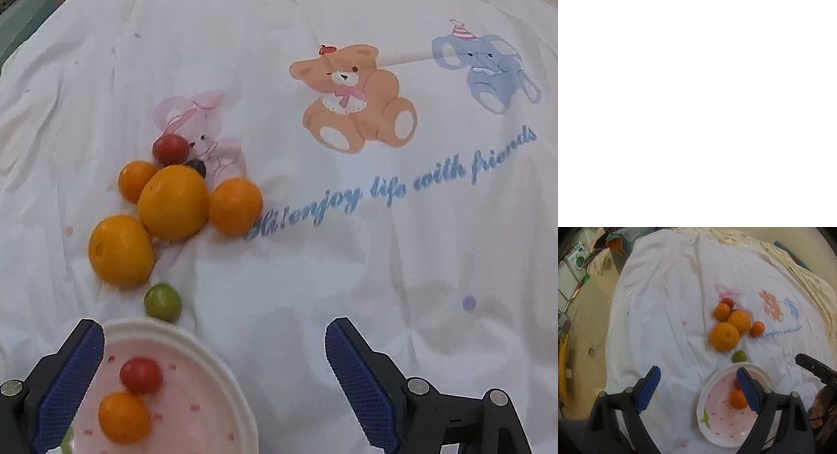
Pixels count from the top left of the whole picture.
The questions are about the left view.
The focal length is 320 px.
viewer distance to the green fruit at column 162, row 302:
23cm.
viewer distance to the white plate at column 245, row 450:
16cm.
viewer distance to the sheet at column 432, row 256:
21cm.
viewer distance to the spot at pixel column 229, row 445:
18cm.
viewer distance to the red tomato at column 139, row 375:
20cm.
